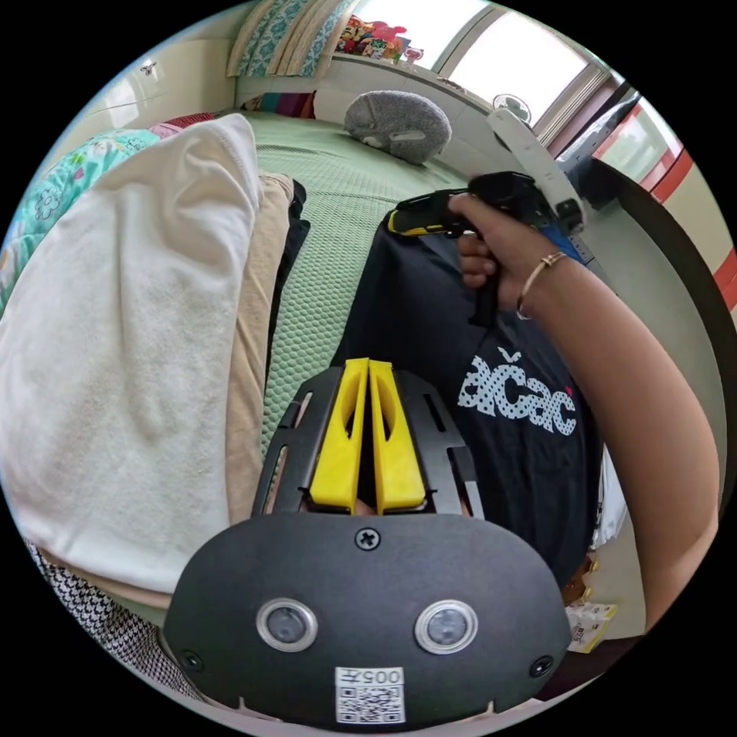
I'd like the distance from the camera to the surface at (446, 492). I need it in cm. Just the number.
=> 6.2
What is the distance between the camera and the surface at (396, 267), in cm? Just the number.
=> 26.6
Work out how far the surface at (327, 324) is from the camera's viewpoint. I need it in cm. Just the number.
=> 20.3
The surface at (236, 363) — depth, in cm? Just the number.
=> 11.3
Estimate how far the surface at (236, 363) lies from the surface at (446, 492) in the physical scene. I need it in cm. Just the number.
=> 12.3
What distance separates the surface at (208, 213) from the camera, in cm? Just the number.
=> 8.8
